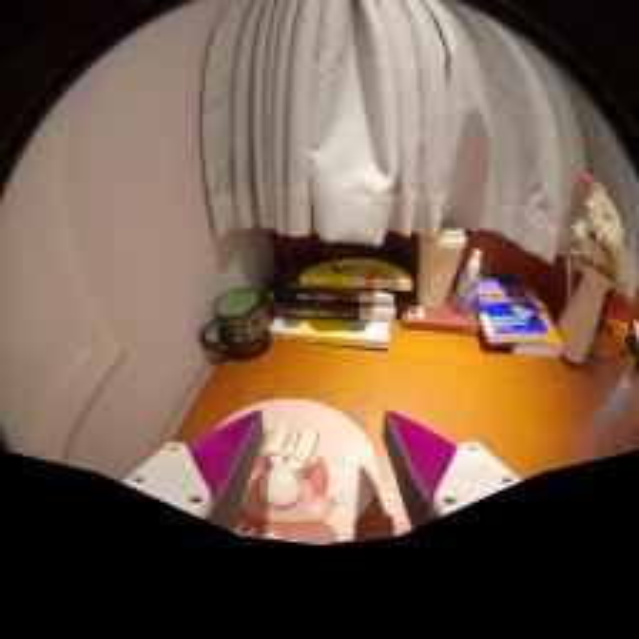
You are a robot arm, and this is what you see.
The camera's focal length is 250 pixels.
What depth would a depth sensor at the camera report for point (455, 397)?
About 32.2 cm
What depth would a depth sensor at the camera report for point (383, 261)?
About 48.0 cm
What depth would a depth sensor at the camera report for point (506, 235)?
About 38.4 cm
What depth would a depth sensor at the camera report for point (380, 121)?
About 22.6 cm
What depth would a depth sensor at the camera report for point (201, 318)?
About 37.5 cm
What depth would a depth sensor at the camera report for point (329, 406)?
About 33.8 cm
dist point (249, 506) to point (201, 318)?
About 29.2 cm
